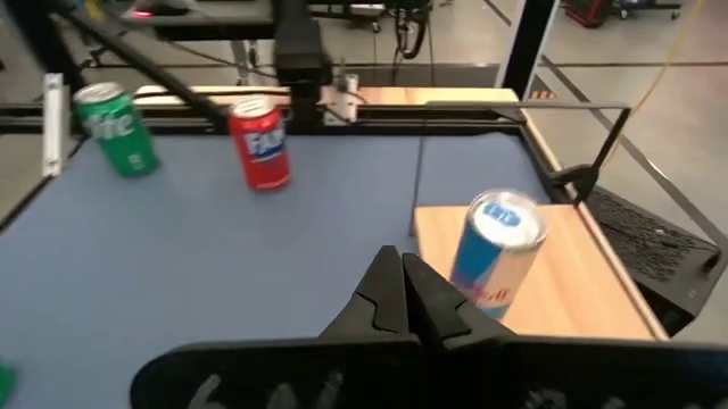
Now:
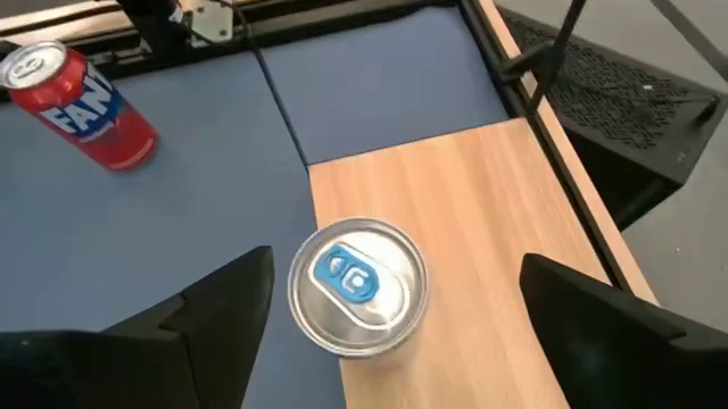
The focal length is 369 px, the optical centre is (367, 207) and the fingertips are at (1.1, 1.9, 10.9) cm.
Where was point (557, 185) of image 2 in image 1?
[602, 258]
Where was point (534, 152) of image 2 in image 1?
[580, 230]
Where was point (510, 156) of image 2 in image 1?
[562, 228]
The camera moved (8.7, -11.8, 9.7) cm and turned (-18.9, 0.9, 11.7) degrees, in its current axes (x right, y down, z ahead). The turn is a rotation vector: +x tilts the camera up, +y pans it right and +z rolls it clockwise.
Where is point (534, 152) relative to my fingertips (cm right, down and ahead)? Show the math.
Match in image 1: (580, 230)
Lens distortion: small
Corrected for the turn = (580, 230) rotated by (18.9, -0.9, -11.7) degrees = (571, 61)
Disparity in y = 61 - 152 = -91 px
Pixels from centre = 61 - 207 = -146 px
Depth = (focal length * move down - pixels from centre * move ahead) / disparity = (369 * (-11.8) - (-146) * 9.7) / (-91) = (-4354.2 - (-1416.2)) / (-91) = -2938 / (-91) = 32.3 cm
Right of the camera = (x - centre x) * depth / focal length = (534 - 367) * 32.3 / 369 = 14.6 cm
Down from the camera = (y - centre y) * depth / focal length = (152 - 207) * 32.3 / 369 = -4.8 cm
Offset = (right, down, depth) - fingertips = (14.6, -4.8, 32.3) - (1.1, 1.9, 10.9) = (13.5, -6.7, 21.4) cm
Would closing now pinch that exact spot? no
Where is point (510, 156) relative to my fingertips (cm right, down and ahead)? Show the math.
Match in image 1: (562, 228)
Lens distortion: small
Corrected for the turn = (562, 228) rotated by (18.9, -0.9, -11.7) degrees = (553, 63)
Disparity in y = 63 - 156 = -93 px
Pixels from centre = 63 - 207 = -144 px
Depth = (focal length * move down - pixels from centre * move ahead) / disparity = (369 * (-11.8) - (-144) * 9.7) / (-93) = (-4354.2 - (-1396.8)) / (-93) = -2957.4 / (-93) = 31.8 cm
Right of the camera = (x - centre x) * depth / focal length = (510 - 367) * 31.8 / 369 = 12.3 cm
Down from the camera = (y - centre y) * depth / focal length = (156 - 207) * 31.8 / 369 = -4.4 cm
Offset = (right, down, depth) - fingertips = (12.3, -4.4, 31.8) - (1.1, 1.9, 10.9) = (11.2, -6.3, 20.9) cm
Would closing now pinch that exact spot? no
